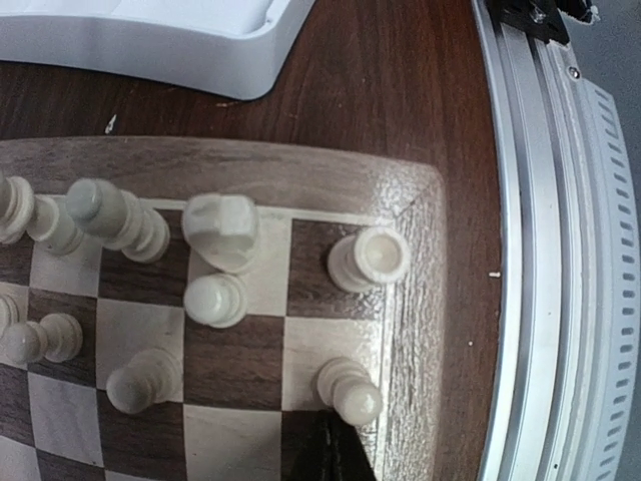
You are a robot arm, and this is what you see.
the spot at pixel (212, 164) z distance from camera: 101 mm
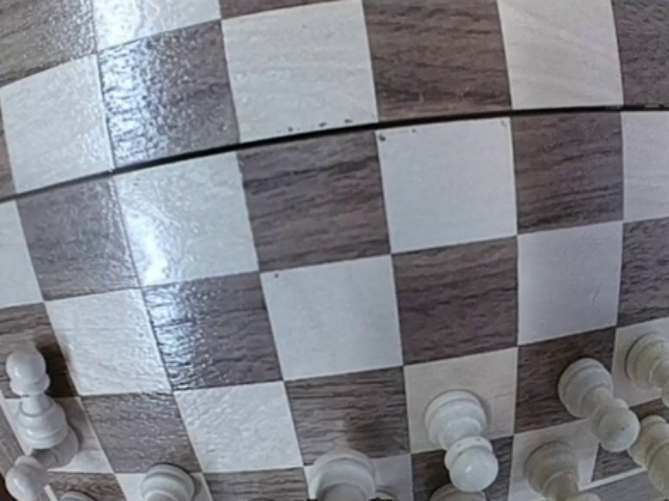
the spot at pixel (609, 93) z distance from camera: 98 mm
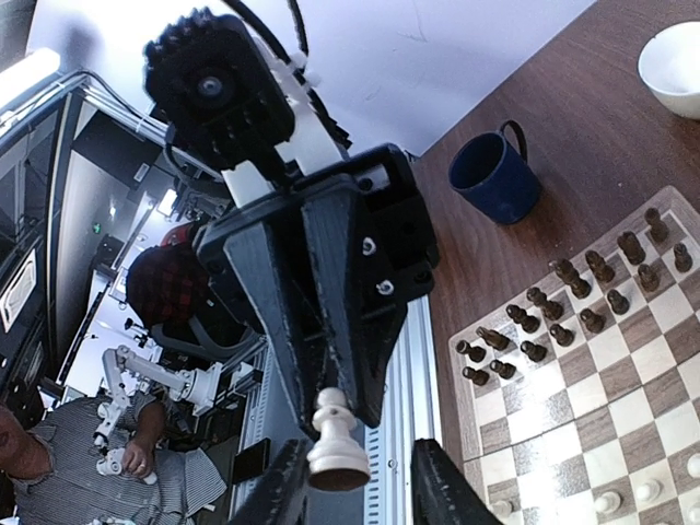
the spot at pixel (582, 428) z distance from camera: 231 mm
